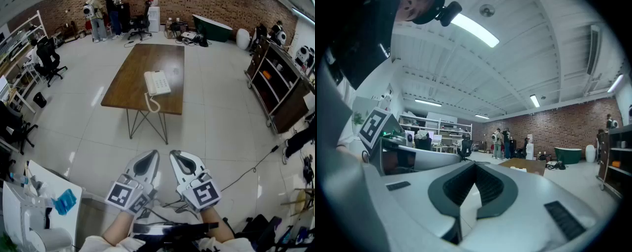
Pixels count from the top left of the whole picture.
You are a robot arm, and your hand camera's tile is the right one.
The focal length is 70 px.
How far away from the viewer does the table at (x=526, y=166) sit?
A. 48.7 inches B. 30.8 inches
B. 30.8 inches
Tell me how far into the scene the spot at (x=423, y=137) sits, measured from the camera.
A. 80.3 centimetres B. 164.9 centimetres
B. 164.9 centimetres
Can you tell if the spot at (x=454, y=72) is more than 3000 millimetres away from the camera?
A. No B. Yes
A. No
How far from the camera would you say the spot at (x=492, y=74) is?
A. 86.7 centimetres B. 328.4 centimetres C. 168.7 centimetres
C. 168.7 centimetres
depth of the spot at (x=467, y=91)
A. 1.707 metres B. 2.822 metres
B. 2.822 metres
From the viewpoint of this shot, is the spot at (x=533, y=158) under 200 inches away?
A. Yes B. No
A. Yes
